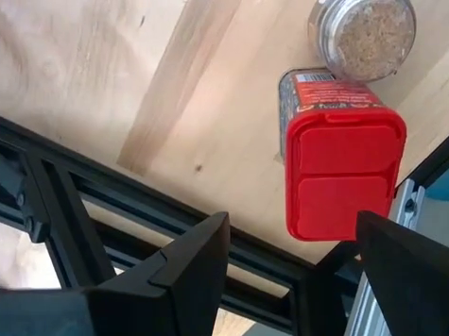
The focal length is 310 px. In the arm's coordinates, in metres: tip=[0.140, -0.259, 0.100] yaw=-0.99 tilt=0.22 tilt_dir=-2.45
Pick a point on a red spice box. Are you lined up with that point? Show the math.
Red spice box: pixel (343, 131)
Spot straight below the gripper: (282, 182)
Gap right in the image ~ 0.022 m
Gap up in the image ~ 0.025 m
Image right, in the arm's axes = (cos(yaw), sin(yaw)) = (cos(-0.99), sin(-0.99)) = (0.549, -0.836)
Image up, in the arm's axes = (-sin(yaw), cos(yaw)) = (0.836, 0.549)
Move = gap right * image right + gap up * image up = 0.022 * (0.549, -0.836) + 0.025 * (0.836, 0.549) = (0.033, -0.005) m
Target = tip + move = (0.140, -0.259) + (0.033, -0.005) = (0.173, -0.264) m
Length of the move = sqrt(0.033**2 + (-0.005)**2) = 0.033 m
Lined up (within 0.02 m)? 0.033 >= 0.02, so no
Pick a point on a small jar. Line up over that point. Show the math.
Small jar: pixel (362, 29)
Spot straight below the gripper: (282, 182)
Gap right in the image ~ 0.032 m
Gap up in the image ~ 0.058 m
Image right, in the arm's axes = (cos(yaw), sin(yaw)) = (cos(-0.99), sin(-0.99)) = (0.549, -0.836)
Image up, in the arm's axes = (-sin(yaw), cos(yaw)) = (0.836, 0.549)
Move = gap right * image right + gap up * image up = 0.032 * (0.549, -0.836) + 0.058 * (0.836, 0.549) = (0.066, 0.005) m
Target = tip + move = (0.140, -0.259) + (0.066, 0.005) = (0.206, -0.254) m
Length of the move = sqrt(0.066**2 + 0.005**2) = 0.066 m
Lined up before the move (within 0.02 m)? 0.066 >= 0.02, so no
